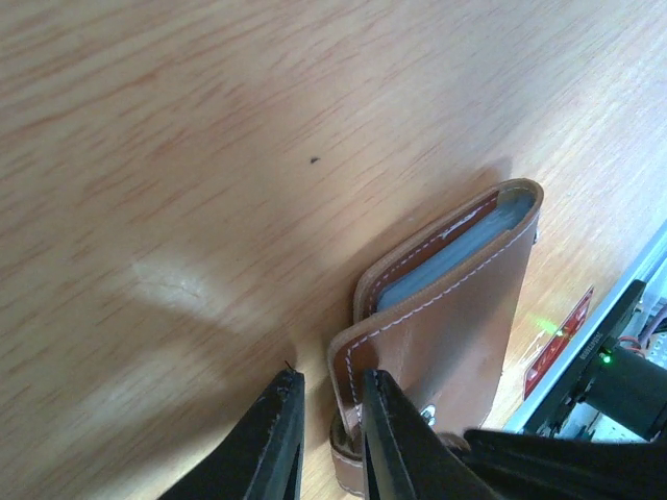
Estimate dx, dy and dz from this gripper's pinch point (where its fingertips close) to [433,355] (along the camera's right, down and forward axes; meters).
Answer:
(0.027, -0.005, 0.013)

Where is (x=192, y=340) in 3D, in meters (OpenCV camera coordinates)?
(-0.024, 0.017, 0.072)

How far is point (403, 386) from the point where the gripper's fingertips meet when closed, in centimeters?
2.1

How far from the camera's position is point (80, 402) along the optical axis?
0.206 ft

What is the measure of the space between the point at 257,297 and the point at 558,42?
0.107 meters

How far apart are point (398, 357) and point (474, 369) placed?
55 mm

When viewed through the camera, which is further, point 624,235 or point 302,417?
point 624,235

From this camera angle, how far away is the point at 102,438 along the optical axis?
0.068 meters

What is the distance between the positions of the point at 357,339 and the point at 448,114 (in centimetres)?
5.5

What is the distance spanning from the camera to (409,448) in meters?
0.060

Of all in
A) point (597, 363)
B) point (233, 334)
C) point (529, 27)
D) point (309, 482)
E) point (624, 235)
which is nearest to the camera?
point (233, 334)

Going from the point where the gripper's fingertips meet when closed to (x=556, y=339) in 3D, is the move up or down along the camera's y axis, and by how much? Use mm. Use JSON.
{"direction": "down", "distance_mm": 30}

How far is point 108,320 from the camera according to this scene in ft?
0.198

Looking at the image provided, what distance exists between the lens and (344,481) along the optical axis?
0.420 feet

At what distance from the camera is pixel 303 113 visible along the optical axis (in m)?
0.067

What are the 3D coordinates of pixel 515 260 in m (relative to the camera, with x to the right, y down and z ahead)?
(0.052, 0.004, 0.115)

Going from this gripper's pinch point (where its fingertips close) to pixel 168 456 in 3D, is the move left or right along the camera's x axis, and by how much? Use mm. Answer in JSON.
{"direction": "left", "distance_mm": 33}

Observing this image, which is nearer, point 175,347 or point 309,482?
point 175,347

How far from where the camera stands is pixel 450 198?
0.358 feet

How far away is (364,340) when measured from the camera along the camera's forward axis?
8.6cm

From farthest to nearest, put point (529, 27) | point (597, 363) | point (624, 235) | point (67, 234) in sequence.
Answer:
point (597, 363) → point (624, 235) → point (529, 27) → point (67, 234)

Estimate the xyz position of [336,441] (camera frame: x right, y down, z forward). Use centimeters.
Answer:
(0.2, 5.6, 11.8)

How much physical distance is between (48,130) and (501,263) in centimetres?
10.1

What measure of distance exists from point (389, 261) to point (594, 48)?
0.101 meters

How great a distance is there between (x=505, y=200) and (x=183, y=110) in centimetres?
9.2

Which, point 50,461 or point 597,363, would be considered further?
point 597,363

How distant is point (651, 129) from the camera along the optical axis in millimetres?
215
